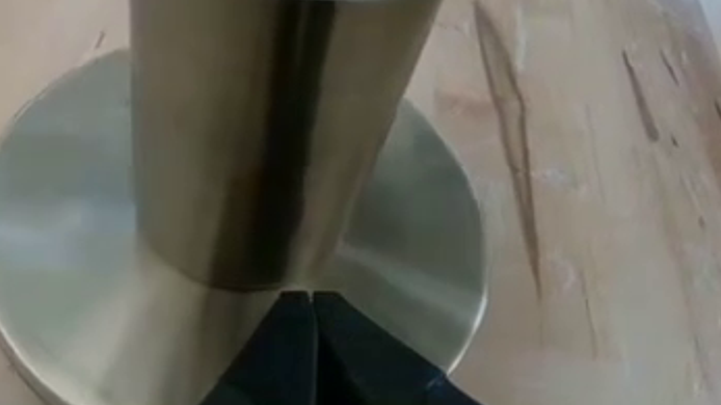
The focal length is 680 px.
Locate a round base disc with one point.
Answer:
(84, 252)

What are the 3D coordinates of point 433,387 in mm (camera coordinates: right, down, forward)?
(8, 20, 75)

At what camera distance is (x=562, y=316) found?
0.614 ft

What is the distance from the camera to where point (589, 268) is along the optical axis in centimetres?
19.8

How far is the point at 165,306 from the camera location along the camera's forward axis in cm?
12.2

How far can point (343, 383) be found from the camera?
0.08 m

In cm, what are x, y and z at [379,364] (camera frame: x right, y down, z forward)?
(0.2, 1.9, 7.9)

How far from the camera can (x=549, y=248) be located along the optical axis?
0.20 metres

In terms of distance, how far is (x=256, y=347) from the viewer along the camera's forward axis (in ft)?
0.27

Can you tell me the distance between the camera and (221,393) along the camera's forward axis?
0.227 ft

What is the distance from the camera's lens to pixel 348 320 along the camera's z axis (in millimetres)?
94
